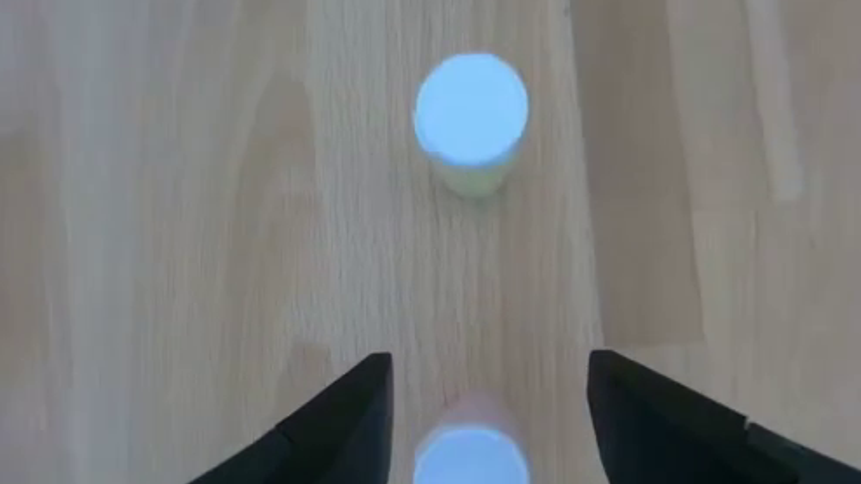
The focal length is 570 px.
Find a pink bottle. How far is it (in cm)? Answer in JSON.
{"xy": [471, 481], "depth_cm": 12.8}
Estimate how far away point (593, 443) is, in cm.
18.5
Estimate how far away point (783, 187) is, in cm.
22.9
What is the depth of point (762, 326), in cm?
22.7
